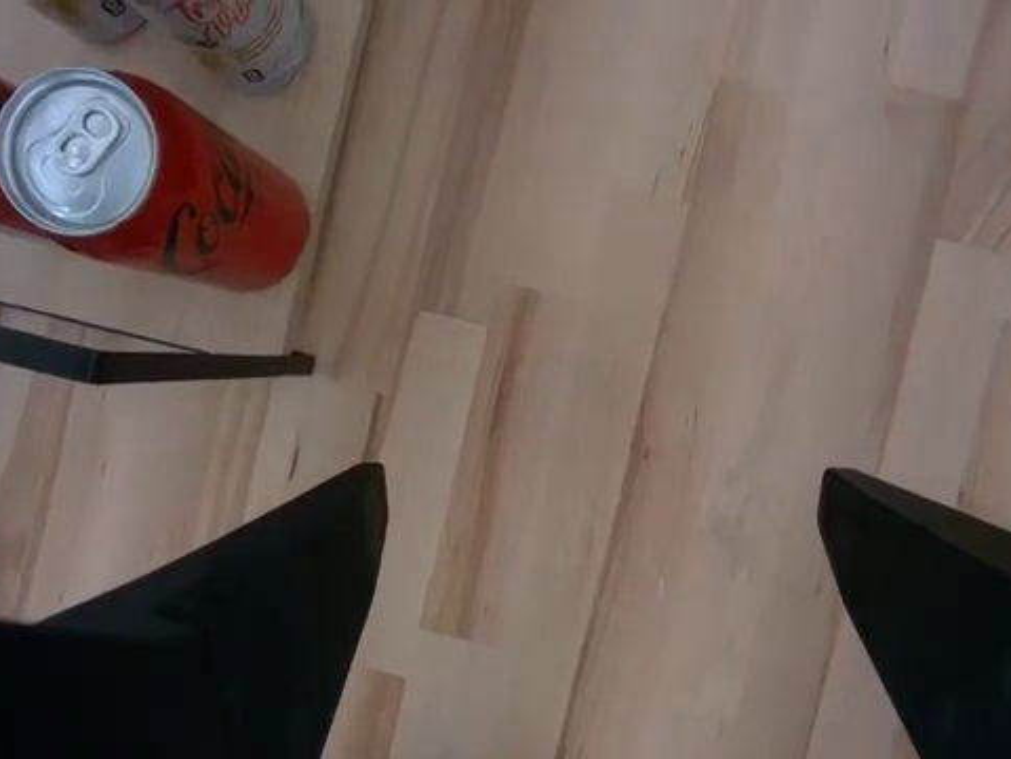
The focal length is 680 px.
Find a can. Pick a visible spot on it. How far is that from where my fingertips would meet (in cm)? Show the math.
Where the fingertips would meet: pixel (621, 505), depth ≈ 11.0 cm
Can: pixel (125, 176), depth ≈ 21.4 cm
Ahead = object depth − fingertip depth = 21.4 − 11.0 = 10.4 cm
Right of the fingertips ≈ -14.7 cm
Down from the fingertips ≈ -8.5 cm
Total distance = √(ahead² + right² + down²) = √(10.4² + (-14.7)² + (-8.5)²) = 19.9 cm
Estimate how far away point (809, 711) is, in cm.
38.4
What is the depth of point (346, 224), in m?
0.382
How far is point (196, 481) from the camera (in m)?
0.385
